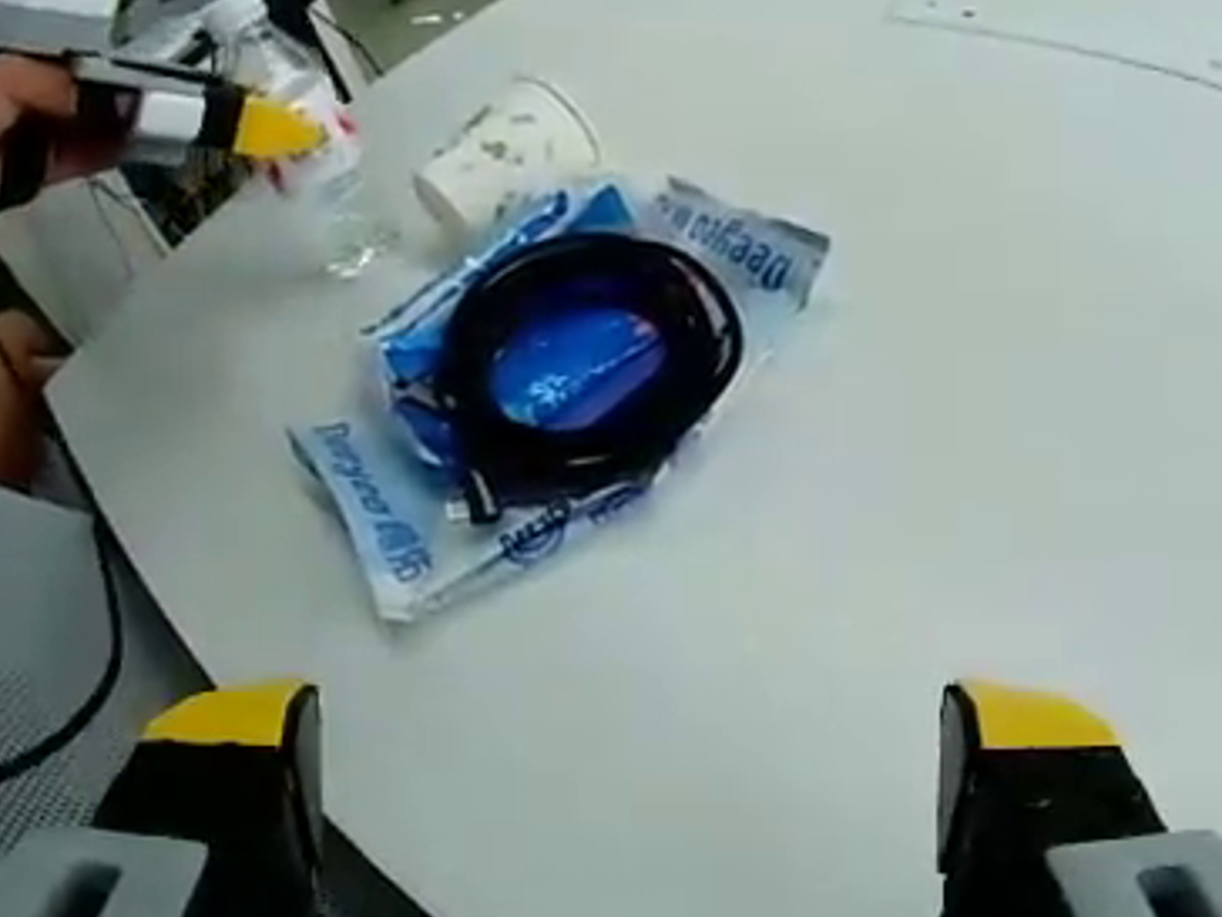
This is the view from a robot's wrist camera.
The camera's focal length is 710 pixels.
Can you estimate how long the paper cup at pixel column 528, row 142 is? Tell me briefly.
It's 9.0 centimeters long.
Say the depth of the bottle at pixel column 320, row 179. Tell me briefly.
The depth is 34.1 centimeters.
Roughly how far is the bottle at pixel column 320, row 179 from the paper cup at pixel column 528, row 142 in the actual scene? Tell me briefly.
Approximately 11.2 centimeters.
